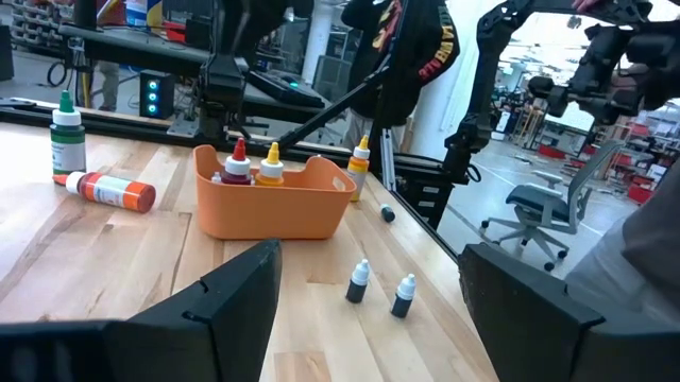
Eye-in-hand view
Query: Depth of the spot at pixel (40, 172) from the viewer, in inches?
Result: 18.9 in
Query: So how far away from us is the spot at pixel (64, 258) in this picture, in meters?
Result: 0.346 m
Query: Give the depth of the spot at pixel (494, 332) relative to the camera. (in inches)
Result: 3.4 in
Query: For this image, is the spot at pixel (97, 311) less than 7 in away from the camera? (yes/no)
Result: no
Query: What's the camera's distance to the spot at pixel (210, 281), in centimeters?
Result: 7.3 cm
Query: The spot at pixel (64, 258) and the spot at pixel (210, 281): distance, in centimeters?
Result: 37.7 cm
